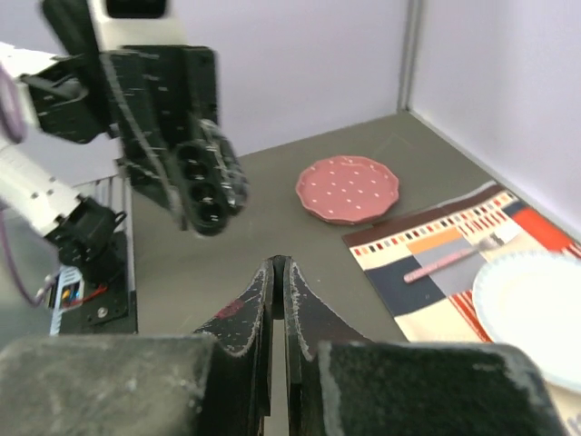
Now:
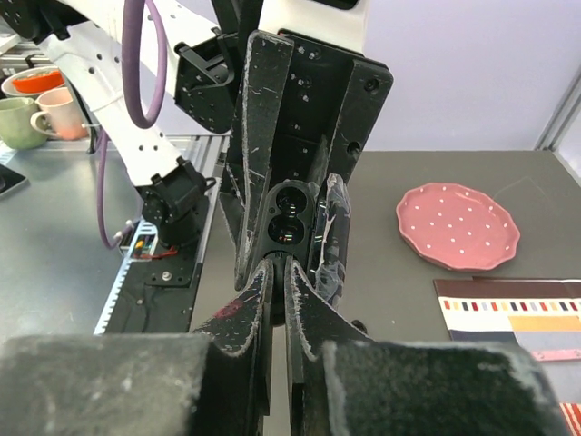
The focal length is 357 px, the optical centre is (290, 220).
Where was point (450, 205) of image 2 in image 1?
[340, 174]
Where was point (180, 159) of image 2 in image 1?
[80, 196]
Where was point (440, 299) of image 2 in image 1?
[351, 249]
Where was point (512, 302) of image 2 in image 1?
[406, 233]
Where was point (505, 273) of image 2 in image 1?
[395, 214]
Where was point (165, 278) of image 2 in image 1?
[101, 314]
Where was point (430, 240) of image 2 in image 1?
[331, 206]
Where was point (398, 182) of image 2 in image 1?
[292, 168]
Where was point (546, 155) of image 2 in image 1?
[403, 115]
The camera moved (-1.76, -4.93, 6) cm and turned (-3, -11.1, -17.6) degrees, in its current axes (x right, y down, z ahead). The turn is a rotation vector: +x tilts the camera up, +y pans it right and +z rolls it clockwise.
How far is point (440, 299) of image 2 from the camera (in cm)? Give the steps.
Same point in image 1: (351, 249)
Lens distortion: small
Without the rotation = (351, 249) rotated by (3, 11.1, 17.6) degrees = (414, 260)
Parallax in y = 260 - 299 = -39 px
Pixels from centre = 260 - 220 = 40 px
Depth = (focal length * move down - pixels from centre * move ahead) / parallax = (357 * (-4.93) - 40 * 6) / (-39) = (-1760.01 - 240) / (-39) = -2000.01 / (-39) = 51.3 cm
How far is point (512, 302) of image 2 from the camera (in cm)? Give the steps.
Same point in image 1: (406, 233)
Lens distortion: small
Without the rotation = (406, 233) rotated by (3, 11.1, 17.6) degrees = (479, 263)
Parallax in y = 263 - 302 = -39 px
Pixels from centre = 263 - 220 = 43 px
Depth = (focal length * move down - pixels from centre * move ahead) / parallax = (357 * (-4.93) - 43 * 6) / (-39) = (-1760.01 - 258) / (-39) = -2018.01 / (-39) = 51.7 cm
